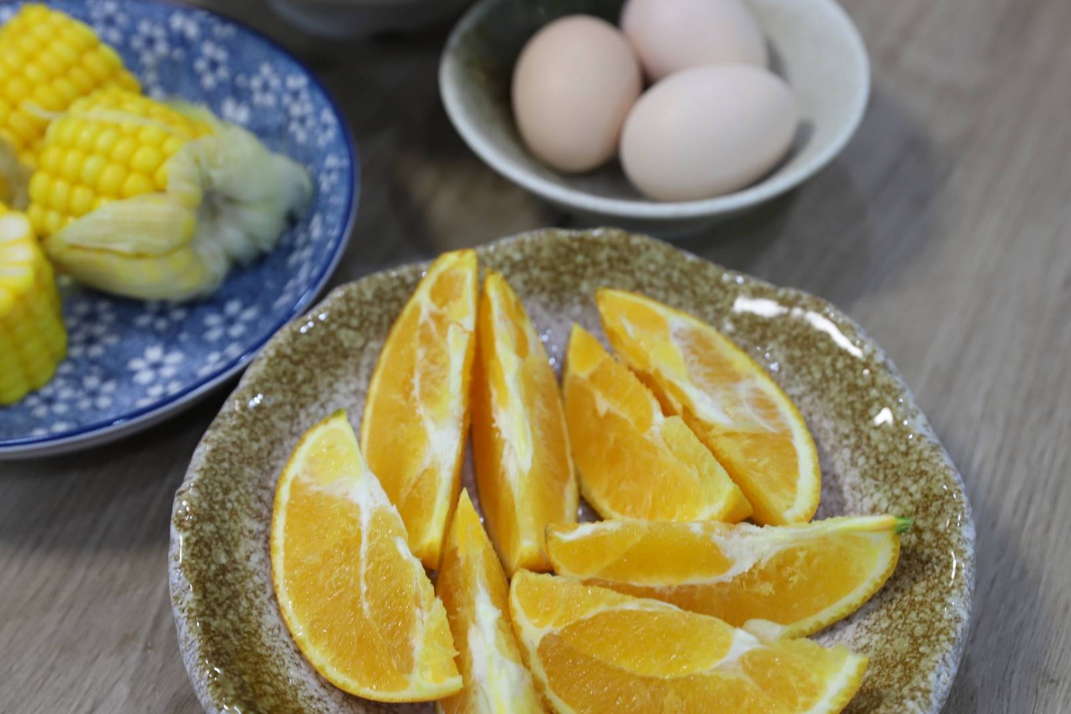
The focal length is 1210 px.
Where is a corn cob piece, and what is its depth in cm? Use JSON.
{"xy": [158, 195], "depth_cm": 34.1}
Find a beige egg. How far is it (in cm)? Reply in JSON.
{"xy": [708, 132], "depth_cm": 34.9}
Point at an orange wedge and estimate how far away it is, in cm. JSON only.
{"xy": [739, 567], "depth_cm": 27.1}
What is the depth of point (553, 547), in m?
0.274
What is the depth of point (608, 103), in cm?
36.8
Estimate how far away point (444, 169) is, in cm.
40.4
